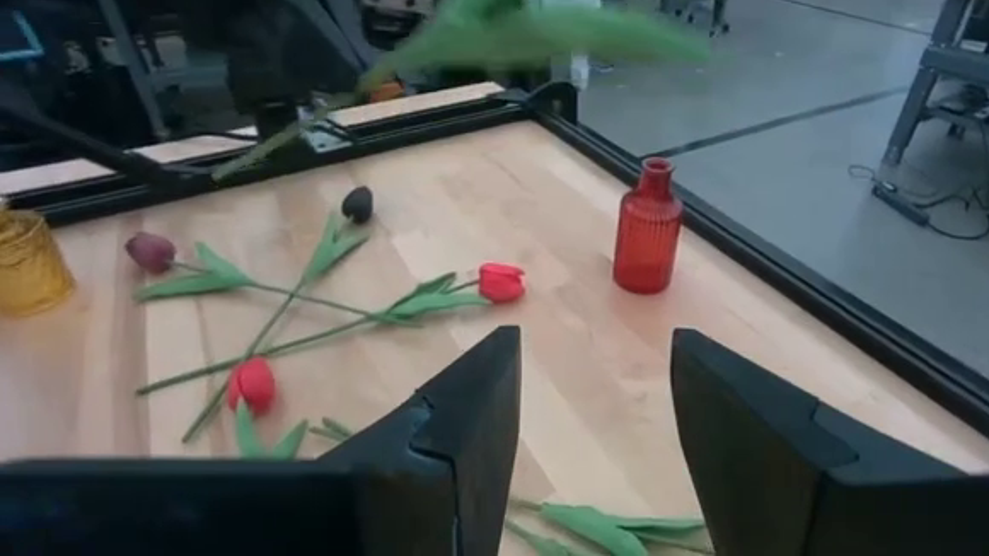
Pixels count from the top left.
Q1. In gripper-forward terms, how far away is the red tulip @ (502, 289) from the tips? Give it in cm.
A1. 37.6 centimetres.

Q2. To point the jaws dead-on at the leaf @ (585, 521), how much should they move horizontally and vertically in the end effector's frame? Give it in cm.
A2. Right by 1.3 centimetres, then down by 23.0 centimetres.

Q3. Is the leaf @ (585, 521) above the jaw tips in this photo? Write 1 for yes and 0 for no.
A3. 0.

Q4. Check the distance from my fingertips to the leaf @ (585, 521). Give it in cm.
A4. 28.8 centimetres.

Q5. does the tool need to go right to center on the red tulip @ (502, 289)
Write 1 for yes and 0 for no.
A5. 0

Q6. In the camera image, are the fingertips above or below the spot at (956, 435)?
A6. Above.

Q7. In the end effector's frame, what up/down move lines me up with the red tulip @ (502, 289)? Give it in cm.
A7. Down by 15.9 centimetres.

